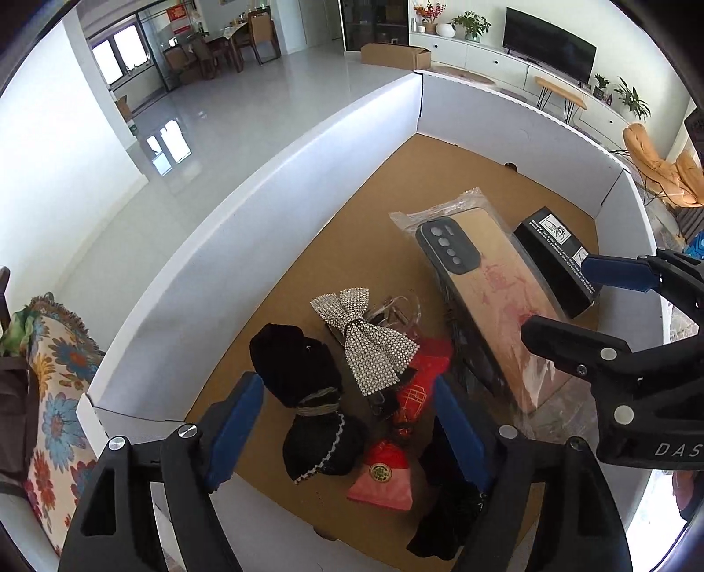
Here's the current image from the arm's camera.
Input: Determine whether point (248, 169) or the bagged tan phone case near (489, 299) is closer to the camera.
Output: The bagged tan phone case near (489, 299) is in front.
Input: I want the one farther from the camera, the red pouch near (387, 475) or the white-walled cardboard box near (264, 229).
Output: Farther: the white-walled cardboard box
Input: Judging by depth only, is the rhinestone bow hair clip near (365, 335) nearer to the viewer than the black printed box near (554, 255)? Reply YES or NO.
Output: YES.
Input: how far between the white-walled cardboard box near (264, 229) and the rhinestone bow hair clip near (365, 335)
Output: Around 10.3 cm, point to point.
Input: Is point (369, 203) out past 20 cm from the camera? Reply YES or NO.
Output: YES.
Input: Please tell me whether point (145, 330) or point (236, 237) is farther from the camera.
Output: point (236, 237)
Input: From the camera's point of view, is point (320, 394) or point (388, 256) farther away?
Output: Farther: point (388, 256)
